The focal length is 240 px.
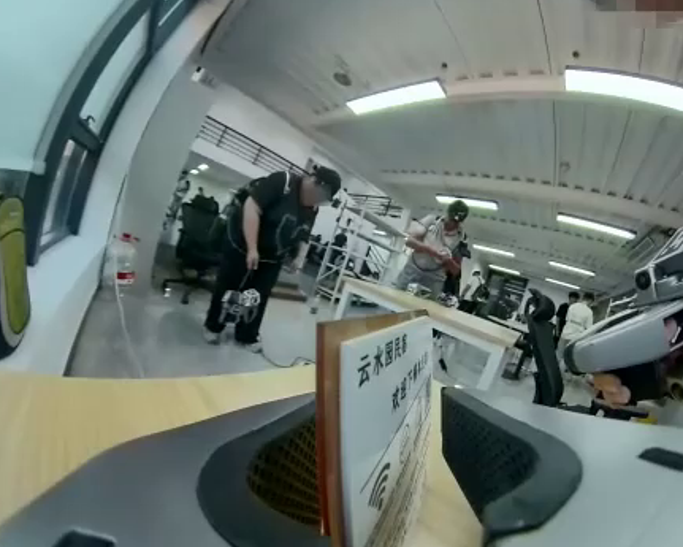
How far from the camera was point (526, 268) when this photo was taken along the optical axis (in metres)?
4.288

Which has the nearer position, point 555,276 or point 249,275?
point 249,275

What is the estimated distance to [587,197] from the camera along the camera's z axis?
2172mm

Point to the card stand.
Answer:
(382, 443)

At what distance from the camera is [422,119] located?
8.561ft

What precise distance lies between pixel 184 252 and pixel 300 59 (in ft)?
8.048

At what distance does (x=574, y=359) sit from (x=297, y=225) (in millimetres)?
1603

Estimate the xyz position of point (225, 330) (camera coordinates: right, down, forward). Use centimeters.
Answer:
(-93.1, 44.6, 186.4)

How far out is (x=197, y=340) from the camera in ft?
5.108

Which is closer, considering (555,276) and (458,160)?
(458,160)

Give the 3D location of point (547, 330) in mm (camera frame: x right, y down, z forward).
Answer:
(995, 285, 892)

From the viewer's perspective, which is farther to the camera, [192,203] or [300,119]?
[300,119]

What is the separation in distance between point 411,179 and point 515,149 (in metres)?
2.100

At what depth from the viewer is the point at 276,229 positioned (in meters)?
1.542

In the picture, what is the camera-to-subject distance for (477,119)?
215.8 centimetres

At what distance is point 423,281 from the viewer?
198.1 centimetres

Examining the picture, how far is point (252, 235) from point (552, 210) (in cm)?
438.6

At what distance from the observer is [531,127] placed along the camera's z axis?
1826 mm
